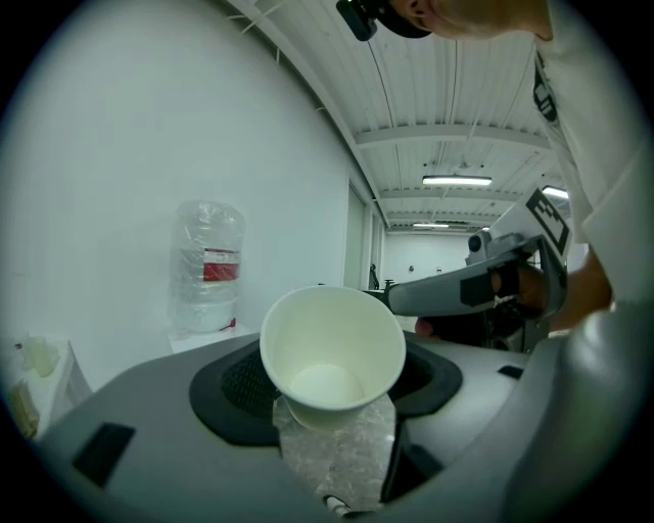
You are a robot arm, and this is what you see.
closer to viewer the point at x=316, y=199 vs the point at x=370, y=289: point at x=316, y=199
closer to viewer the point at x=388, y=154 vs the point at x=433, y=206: point at x=388, y=154
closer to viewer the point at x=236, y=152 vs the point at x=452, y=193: point at x=236, y=152
